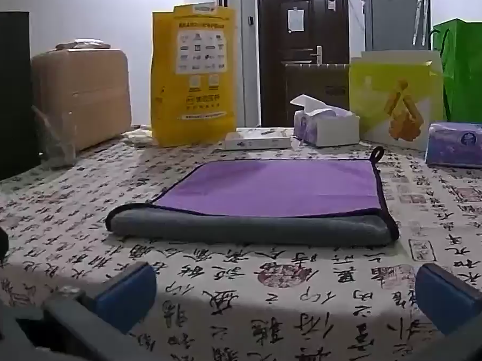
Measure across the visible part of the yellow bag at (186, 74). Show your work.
True size ≈ 18.5 cm
Edges: (151, 75), (233, 74)
Size in the image = √((233 − 151)² + (75 − 74)²) = 82 px
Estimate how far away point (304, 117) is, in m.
0.825
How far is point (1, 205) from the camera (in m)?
0.472
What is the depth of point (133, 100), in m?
3.139
